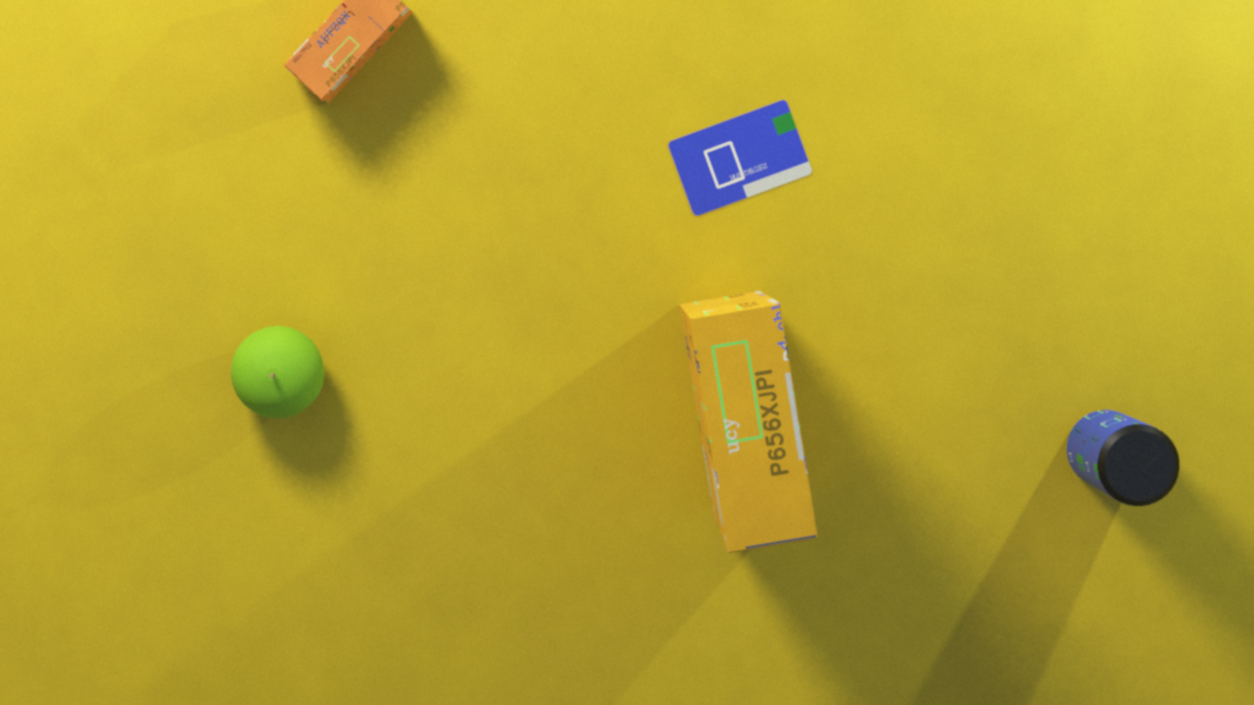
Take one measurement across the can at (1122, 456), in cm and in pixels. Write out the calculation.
Physical size ≈ 5.1 cm
Edge pixels: (1105, 493), (1140, 421)
Size in the image = √((1140 - 1105)² + (493 - 421)²) = 80 px
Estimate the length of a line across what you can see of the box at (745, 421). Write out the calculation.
Physical size ≈ 6.1 cm
Edge pixels: (699, 429), (797, 413)
Size in the image = √((797 - 699)² + (429 - 413)²) = 99 px
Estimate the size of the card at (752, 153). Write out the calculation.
Physical size ≈ 8.5 cm
Edge pixels: (681, 179), (799, 136)
Size in the image = √((799 - 681)² + (179 - 136)²) = 126 px
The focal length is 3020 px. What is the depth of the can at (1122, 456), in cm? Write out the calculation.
Distance from the camera = focal length · physical size / size in the image = 3020 · 5.1 / 80 = 192.5 cm
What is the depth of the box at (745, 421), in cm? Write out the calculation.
Distance from the camera = focal length · physical size / size in the image = 3020 · 6.1 / 99 = 186.1 cm
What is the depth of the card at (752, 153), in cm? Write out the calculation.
Distance from the camera = focal length · physical size / size in the image = 3020 · 8.5 / 126 = 203.7 cm
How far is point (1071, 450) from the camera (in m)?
2.046
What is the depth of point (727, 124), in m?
2.055
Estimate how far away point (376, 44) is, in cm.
201.1
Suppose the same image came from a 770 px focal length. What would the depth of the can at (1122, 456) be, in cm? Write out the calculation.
Distance from the camera = focal length · physical size / size in the image = 770 · 5.1 / 80 = 49.1 cm
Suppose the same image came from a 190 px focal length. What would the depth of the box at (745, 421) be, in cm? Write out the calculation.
Distance from the camera = focal length · physical size / size in the image = 190 · 6.1 / 99 = 11.7 cm
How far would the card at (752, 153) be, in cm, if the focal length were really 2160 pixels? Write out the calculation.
Distance from the camera = focal length · physical size / size in the image = 2160 · 8.5 / 126 = 145.7 cm
